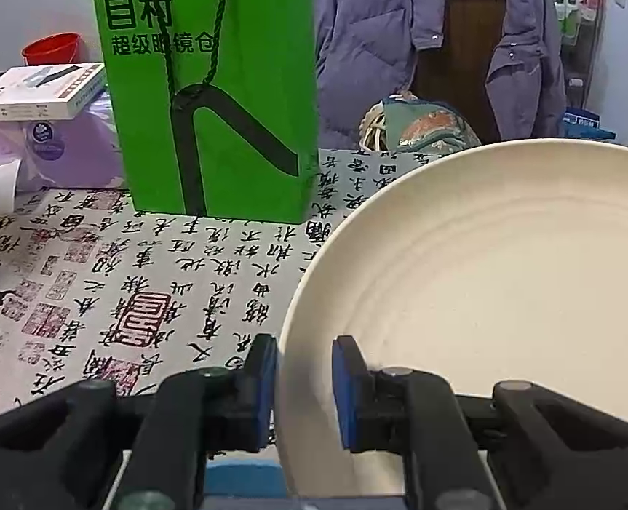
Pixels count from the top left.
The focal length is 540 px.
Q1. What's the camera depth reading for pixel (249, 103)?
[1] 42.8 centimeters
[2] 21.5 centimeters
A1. 1

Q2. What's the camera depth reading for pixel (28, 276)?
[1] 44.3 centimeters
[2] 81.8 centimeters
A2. 1

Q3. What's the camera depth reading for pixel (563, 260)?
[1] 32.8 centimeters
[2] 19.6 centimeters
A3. 2

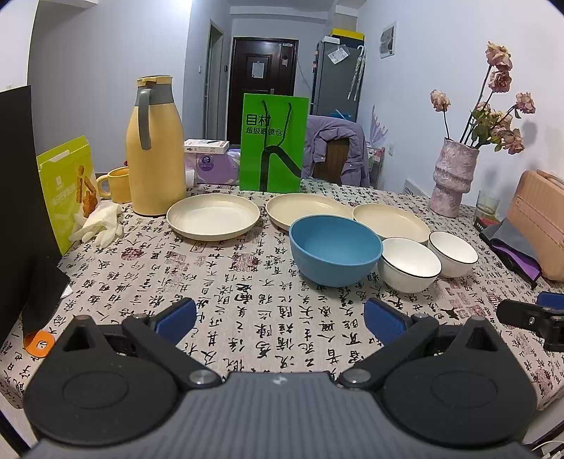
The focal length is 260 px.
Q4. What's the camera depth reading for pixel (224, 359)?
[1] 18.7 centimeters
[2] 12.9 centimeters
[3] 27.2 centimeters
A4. 3

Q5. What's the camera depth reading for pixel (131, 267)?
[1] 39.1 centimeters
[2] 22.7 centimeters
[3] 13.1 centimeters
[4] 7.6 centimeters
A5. 1

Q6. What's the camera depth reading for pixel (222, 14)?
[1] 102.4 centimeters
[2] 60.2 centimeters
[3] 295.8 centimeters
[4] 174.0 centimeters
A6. 3

